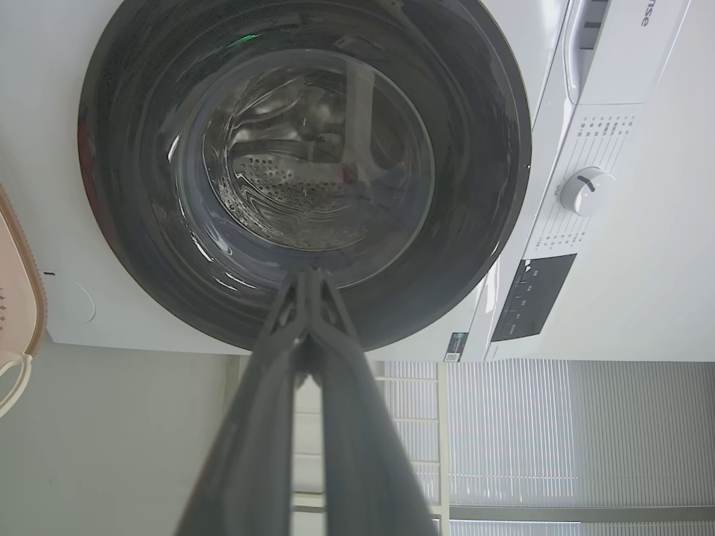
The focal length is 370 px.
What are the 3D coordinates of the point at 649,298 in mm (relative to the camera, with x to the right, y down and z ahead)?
(470, 48, 634)

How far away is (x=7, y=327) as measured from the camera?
0.399 meters

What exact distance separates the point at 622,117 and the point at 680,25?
0.098 meters

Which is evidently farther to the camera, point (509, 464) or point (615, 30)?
point (509, 464)

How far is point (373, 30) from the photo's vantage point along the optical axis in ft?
1.120

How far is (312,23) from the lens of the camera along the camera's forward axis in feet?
1.109

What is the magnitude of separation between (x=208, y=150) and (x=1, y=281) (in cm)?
30.5

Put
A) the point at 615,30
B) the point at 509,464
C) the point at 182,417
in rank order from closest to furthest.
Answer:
1. the point at 615,30
2. the point at 182,417
3. the point at 509,464

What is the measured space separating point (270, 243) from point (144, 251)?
0.579ft

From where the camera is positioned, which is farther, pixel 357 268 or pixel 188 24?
pixel 357 268

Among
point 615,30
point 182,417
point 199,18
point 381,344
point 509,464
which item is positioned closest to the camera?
point 199,18

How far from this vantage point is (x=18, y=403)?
0.536 m

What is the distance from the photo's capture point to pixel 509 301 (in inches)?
22.59

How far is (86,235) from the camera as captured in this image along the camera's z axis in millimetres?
459

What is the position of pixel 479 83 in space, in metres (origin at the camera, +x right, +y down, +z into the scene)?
(0.119, -0.182, 0.368)

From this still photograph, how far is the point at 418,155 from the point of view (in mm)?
441

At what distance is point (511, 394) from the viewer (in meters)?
2.015

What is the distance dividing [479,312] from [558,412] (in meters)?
1.695

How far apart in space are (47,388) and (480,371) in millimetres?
1883

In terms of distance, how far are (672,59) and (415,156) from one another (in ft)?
0.949

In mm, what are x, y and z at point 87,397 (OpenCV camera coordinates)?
(-578, 280, 716)

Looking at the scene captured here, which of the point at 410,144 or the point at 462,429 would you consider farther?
the point at 462,429

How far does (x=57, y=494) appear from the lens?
63.0 centimetres
